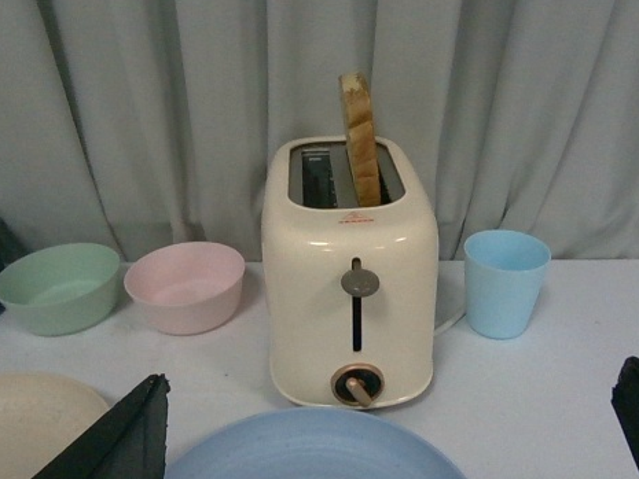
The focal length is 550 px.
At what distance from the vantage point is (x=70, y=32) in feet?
1.65

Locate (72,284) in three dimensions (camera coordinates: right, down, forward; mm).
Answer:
(-267, 49, 590)

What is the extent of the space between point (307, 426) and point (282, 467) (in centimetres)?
3.3

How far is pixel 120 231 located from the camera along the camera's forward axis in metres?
0.61

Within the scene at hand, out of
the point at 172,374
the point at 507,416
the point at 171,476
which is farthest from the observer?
the point at 172,374

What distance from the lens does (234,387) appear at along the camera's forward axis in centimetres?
46.2

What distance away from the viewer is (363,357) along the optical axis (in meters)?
0.39

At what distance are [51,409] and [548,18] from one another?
51.6cm

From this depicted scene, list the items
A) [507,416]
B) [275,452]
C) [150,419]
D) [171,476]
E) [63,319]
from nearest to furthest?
[150,419], [171,476], [275,452], [507,416], [63,319]

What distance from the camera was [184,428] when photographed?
16.70 inches

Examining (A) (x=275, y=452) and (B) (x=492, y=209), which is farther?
(B) (x=492, y=209)

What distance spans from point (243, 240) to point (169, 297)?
0.327 ft

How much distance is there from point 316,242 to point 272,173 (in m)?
0.12

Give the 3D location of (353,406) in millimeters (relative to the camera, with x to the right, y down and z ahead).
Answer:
(26, 127, 411)

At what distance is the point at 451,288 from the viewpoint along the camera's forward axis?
58.2 centimetres

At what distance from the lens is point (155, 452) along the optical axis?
91mm

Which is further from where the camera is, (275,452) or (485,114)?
(485,114)

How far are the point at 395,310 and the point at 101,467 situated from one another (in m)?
0.31

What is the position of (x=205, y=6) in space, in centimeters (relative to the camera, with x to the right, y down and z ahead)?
(-9.6, -19.7, 46.6)

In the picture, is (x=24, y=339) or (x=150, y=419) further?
(x=24, y=339)

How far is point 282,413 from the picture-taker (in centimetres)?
39.4

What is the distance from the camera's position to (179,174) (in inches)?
22.17

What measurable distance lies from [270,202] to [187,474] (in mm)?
198
